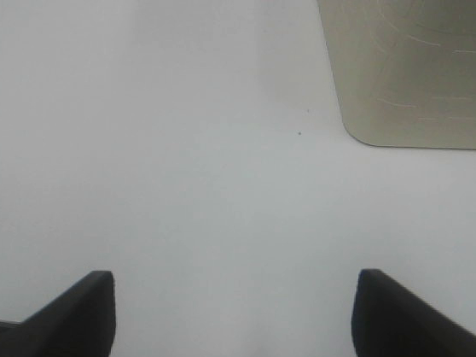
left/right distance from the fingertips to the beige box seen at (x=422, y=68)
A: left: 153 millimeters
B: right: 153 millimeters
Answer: B
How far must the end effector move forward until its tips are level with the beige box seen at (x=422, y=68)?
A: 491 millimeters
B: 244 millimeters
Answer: B
